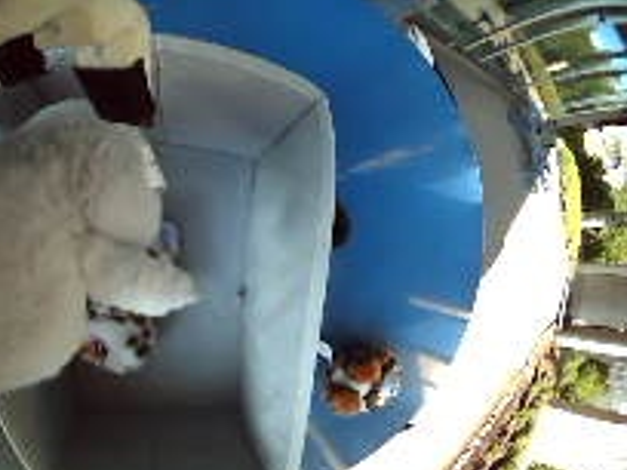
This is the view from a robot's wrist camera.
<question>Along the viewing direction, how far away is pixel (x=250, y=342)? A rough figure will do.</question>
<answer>0.22m.</answer>
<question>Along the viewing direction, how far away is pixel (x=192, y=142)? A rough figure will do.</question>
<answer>0.21m.</answer>
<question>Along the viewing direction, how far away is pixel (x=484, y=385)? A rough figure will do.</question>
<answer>2.43m.</answer>
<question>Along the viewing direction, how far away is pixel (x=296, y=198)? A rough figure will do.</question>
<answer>0.16m.</answer>
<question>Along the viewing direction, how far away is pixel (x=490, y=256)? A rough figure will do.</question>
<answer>2.18m.</answer>
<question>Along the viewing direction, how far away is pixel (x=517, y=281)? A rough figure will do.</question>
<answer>2.88m.</answer>
